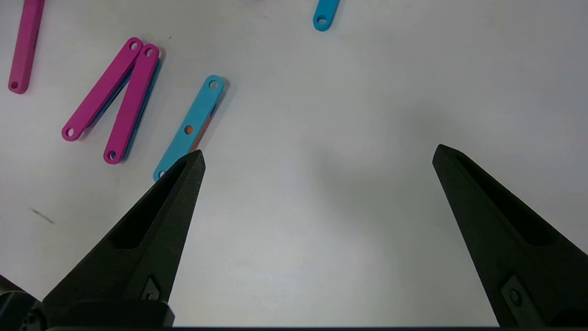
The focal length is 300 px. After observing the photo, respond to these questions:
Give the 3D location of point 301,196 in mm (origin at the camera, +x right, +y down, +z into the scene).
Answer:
(5, 25, 275)

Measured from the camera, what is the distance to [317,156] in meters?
0.278

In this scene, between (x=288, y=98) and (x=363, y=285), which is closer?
(x=363, y=285)

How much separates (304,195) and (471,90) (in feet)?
0.582

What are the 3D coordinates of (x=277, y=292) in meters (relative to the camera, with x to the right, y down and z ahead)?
(-0.017, 0.110, 0.266)

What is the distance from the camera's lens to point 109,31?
331 mm

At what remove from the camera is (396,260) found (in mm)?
256

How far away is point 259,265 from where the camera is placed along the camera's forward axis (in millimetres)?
272

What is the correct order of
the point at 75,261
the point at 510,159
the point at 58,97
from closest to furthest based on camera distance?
the point at 510,159
the point at 75,261
the point at 58,97

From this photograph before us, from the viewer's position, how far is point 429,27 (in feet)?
0.916

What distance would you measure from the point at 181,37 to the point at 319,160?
7.81 inches

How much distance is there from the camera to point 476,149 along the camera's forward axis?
259mm

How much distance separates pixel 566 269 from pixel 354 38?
0.266 metres

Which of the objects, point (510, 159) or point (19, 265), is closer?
point (510, 159)

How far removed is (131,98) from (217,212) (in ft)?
0.484

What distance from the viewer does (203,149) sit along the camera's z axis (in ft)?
0.969

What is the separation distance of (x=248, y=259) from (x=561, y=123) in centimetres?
29.7

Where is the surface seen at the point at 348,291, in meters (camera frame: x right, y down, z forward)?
(0.045, 0.106, 0.258)

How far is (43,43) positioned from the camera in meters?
0.342

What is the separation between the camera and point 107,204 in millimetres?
304

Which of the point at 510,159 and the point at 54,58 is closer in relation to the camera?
the point at 510,159

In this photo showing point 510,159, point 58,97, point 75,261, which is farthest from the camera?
point 58,97

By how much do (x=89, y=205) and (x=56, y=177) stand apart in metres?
0.053
